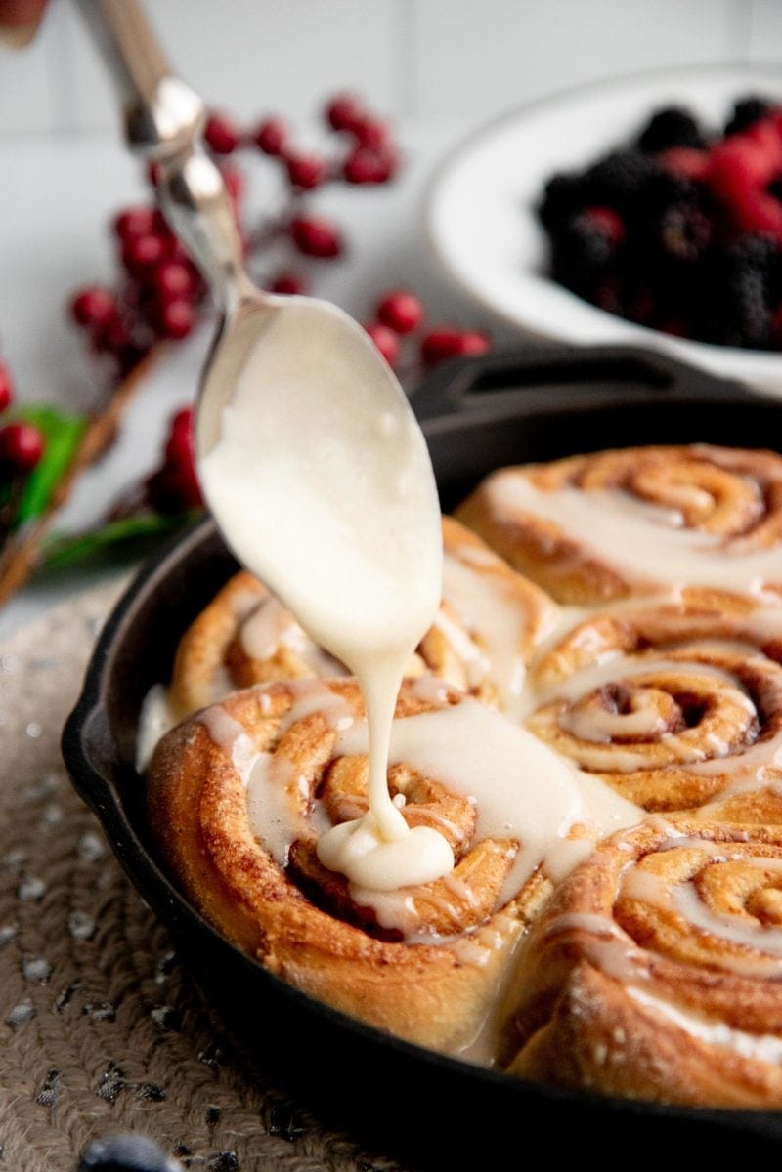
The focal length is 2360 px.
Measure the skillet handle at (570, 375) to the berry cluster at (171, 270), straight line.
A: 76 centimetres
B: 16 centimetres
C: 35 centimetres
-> B
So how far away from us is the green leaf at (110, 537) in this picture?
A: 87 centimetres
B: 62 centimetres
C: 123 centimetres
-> B
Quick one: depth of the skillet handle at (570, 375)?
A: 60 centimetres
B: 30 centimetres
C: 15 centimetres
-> A
